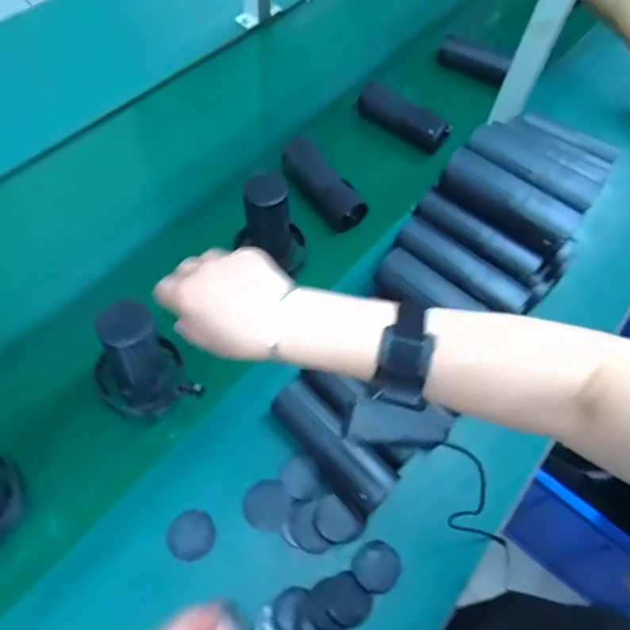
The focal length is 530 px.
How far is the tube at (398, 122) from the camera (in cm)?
89.0
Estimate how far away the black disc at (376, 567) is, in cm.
56.6
